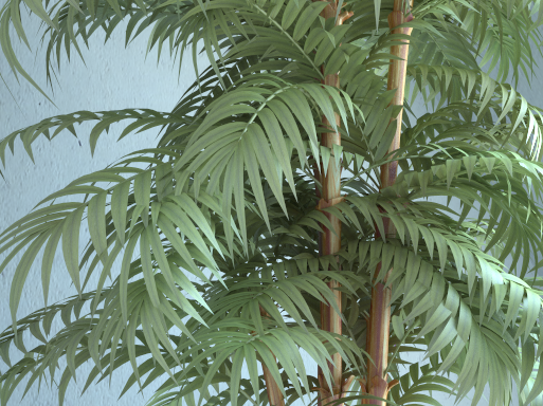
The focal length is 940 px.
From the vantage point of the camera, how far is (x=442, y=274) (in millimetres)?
1119

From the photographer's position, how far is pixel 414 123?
2.62 m

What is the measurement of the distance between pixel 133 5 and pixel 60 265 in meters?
0.64

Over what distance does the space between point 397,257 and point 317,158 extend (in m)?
0.18

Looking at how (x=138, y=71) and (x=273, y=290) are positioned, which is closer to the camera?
(x=273, y=290)

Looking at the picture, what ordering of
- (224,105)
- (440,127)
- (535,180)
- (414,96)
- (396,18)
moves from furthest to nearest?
(414,96)
(440,127)
(396,18)
(535,180)
(224,105)

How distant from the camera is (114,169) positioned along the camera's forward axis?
1.05 m

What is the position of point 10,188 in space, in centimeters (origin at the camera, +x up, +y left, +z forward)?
(3, 58, 213)

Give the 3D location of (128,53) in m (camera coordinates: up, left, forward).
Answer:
(0.36, 0.34, 2.25)

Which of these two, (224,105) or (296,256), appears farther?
(296,256)

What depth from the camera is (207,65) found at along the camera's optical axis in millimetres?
2342

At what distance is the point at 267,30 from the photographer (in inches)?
45.4

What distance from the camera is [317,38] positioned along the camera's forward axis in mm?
1153

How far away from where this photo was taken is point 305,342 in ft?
3.29

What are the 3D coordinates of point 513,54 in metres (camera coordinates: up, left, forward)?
(0.24, -0.40, 1.52)

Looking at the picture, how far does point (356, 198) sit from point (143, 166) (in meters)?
1.14

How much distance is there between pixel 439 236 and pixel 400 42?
0.91 ft

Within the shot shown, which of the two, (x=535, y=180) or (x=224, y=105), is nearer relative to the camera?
(x=224, y=105)

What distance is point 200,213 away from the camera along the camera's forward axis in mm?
971

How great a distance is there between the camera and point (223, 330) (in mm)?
1062

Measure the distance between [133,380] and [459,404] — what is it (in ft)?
5.48

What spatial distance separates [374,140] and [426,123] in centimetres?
13

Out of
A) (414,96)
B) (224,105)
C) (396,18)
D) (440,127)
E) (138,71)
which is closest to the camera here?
(224,105)
